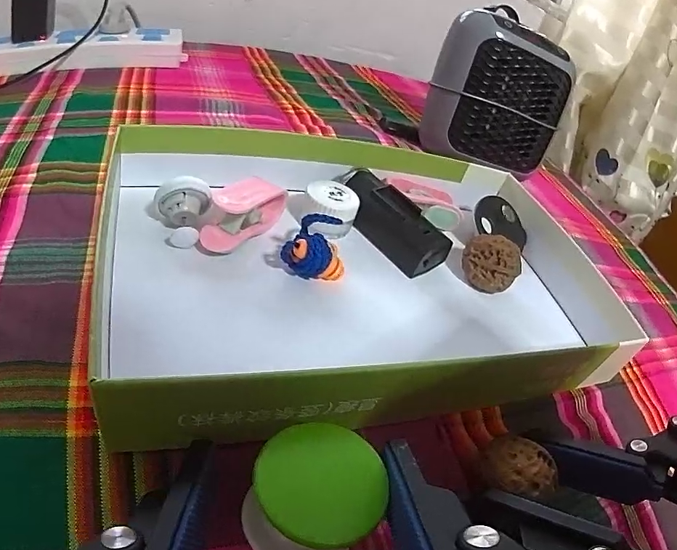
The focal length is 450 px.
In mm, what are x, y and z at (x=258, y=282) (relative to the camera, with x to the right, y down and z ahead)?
(-32, 3, 180)

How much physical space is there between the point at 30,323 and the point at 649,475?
22.2cm

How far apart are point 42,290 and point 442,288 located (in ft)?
0.582

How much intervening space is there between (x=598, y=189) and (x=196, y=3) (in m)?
0.727

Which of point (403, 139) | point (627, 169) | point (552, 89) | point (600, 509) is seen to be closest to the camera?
point (600, 509)

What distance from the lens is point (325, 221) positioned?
180 mm

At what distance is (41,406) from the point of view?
11.1cm

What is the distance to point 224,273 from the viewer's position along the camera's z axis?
6.97 inches

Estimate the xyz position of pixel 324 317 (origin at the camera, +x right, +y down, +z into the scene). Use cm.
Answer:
(-0.6, 1.7, 17.6)

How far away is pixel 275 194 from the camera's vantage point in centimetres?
19.2

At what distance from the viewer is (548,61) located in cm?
29.1

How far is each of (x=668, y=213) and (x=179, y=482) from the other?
3.725 ft

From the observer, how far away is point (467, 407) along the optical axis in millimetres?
159

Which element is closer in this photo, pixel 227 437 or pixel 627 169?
pixel 227 437

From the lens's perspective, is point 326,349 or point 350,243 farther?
point 350,243

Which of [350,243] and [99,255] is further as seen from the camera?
[350,243]

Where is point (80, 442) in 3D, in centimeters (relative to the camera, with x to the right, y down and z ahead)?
(-7.5, 4.7, 10.8)

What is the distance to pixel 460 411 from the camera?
15.9 centimetres

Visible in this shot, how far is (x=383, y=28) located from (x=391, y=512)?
2.105ft

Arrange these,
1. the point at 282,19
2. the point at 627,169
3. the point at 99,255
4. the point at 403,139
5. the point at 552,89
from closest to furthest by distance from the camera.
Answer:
the point at 99,255 → the point at 552,89 → the point at 403,139 → the point at 282,19 → the point at 627,169

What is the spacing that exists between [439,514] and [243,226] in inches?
5.41

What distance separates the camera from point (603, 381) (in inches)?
7.92

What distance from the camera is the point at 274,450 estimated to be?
9.9cm
